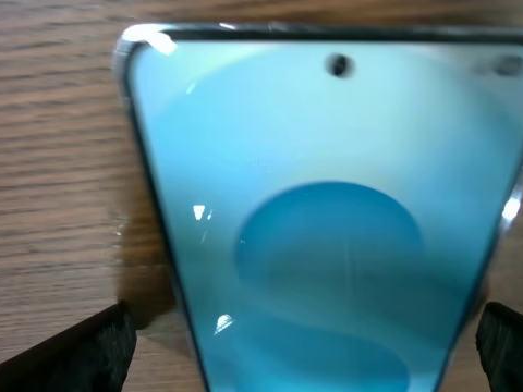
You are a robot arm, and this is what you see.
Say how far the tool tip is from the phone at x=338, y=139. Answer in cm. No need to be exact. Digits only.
5

